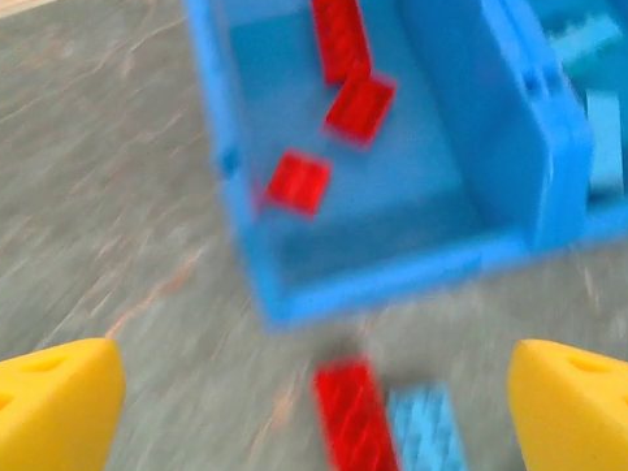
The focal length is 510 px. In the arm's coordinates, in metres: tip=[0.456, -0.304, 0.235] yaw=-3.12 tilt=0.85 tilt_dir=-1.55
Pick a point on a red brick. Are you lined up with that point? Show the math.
Red brick: at (355, 420)
Spot straight below the gripper: (319, 381)
Gap right in the picture ≈ 0.020 m
Gap up in the picture ≈ -0.019 m
Picture right, in the arm's axes = (cos(yaw), sin(yaw)) = (cos(-3.12), sin(-3.12)) = (-1.000, -0.022)
Picture up, in the arm's axes = (-sin(yaw), cos(yaw)) = (0.022, -1.000)
Move = gap right * picture right + gap up * picture up = 0.020 * (-1.000, -0.022) + (-0.019) * (0.022, -1.000) = (-0.020, 0.019) m
New position = tip + move = (0.456, -0.304) + (-0.020, 0.019) = (0.436, -0.285) m
Distance to move = sqrt((-0.020)^2 + 0.019^2) = 0.028 m
Lined up (within 0.02 m)? 0.028 >= 0.02, so no
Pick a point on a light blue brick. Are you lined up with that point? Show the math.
Light blue brick: at (428, 443)
Spot straight below the gripper: (319, 381)
Gap right in the picture ≈ 0.056 m
Gap up in the picture ≈ -0.030 m
Picture right, in the arm's axes = (cos(yaw), sin(yaw)) = (cos(-3.12), sin(-3.12)) = (-1.000, -0.022)
Picture up, in the arm's axes = (-sin(yaw), cos(yaw)) = (0.022, -1.000)
Move = gap right * picture right + gap up * picture up = 0.056 * (-1.000, -0.022) + (-0.030) * (0.022, -1.000) = (-0.057, 0.029) m
New position = tip + move = (0.456, -0.304) + (-0.057, 0.029) = (0.399, -0.275) m
Distance to move = sqrt((-0.057)^2 + 0.029^2) = 0.064 m
Lined up (within 0.02 m)? 0.064 >= 0.02, so no
